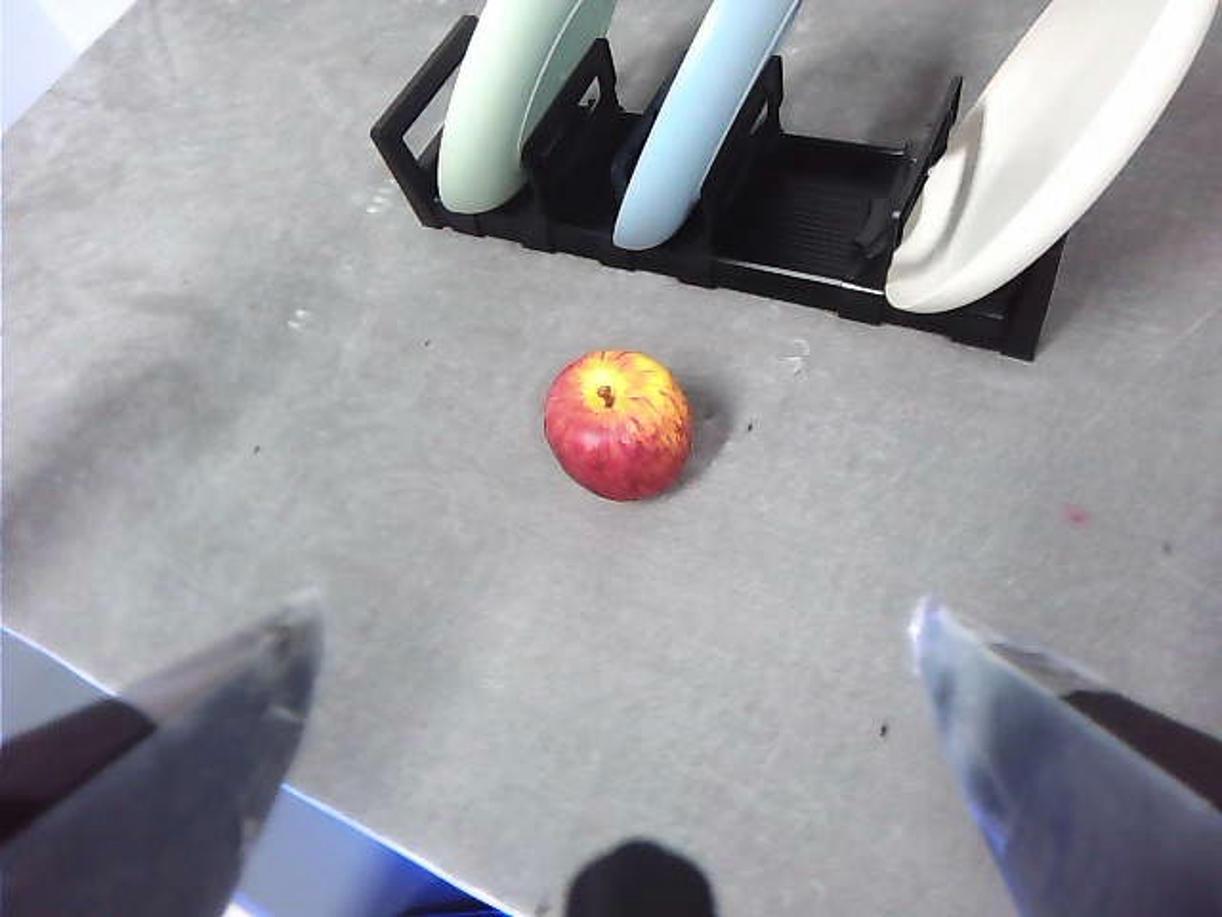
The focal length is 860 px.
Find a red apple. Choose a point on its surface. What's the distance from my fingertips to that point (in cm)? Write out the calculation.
Where the fingertips would meet: at (625, 621), depth ≈ 13.4 cm
Red apple: at (617, 415), depth ≈ 40.6 cm
Ahead = object depth − fingertip depth = 40.6 − 13.4 = 27.2 cm
Right of the fingertips ≈ -0.4 cm
Down from the fingertips ≈ -4.5 cm
Distance = √(ahead² + right² + down²) = √(27.2² + (-0.4)² + (-4.5)²) = 27.6 cm
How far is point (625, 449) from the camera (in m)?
0.41
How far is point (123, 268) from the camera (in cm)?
64.8
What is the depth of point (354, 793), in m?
0.41
